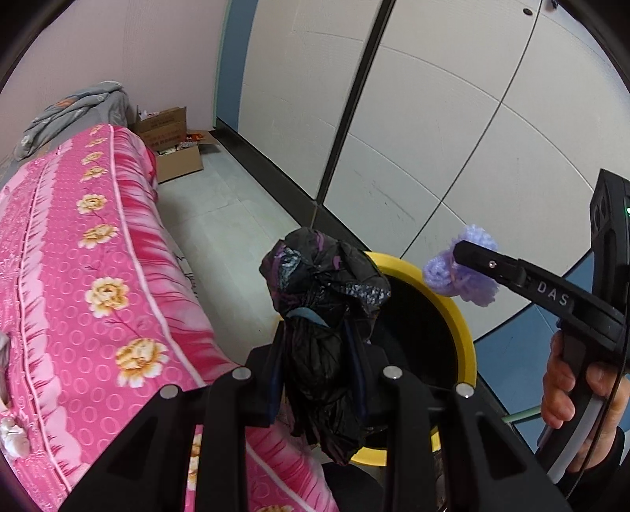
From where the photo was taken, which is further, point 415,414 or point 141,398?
point 141,398

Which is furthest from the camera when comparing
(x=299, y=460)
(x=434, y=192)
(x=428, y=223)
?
(x=428, y=223)

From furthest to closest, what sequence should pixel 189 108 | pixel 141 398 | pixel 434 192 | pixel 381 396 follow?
pixel 189 108 → pixel 434 192 → pixel 141 398 → pixel 381 396

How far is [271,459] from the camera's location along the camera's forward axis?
15.5 centimetres

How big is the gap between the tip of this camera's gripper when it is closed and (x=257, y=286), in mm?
777

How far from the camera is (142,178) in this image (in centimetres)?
35.6

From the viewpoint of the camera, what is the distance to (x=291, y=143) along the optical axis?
896mm

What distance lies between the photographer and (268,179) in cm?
114.4

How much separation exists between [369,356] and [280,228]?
3.376 feet

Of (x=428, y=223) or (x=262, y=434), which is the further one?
(x=428, y=223)

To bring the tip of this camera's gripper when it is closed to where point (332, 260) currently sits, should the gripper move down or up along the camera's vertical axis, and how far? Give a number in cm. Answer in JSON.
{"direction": "up", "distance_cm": 3.8}

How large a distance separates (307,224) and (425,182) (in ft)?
1.947

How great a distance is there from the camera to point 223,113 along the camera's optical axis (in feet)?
4.039

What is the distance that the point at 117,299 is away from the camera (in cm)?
17.3

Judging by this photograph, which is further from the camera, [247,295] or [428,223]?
[247,295]

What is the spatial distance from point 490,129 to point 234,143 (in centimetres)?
134.5

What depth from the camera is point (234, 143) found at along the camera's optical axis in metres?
1.280

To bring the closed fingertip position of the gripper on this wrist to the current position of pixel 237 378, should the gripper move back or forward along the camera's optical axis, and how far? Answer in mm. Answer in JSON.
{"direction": "back", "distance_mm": 57}

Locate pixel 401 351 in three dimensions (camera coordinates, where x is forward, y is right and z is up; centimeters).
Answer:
(39.7, 15.5, -15.0)

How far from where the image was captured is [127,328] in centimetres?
16.2

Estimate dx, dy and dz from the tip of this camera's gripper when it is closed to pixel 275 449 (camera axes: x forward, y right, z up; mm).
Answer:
(38, -35, -126)

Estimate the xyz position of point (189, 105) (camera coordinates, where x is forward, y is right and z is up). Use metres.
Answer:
(1.143, -0.811, 1.046)

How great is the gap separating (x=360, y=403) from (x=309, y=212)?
0.979 m

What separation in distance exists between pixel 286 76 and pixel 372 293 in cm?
99.9

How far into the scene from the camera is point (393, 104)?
0.517 m

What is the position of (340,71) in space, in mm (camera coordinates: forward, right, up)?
(569, 77, 614)

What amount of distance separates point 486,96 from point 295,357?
24.02 inches
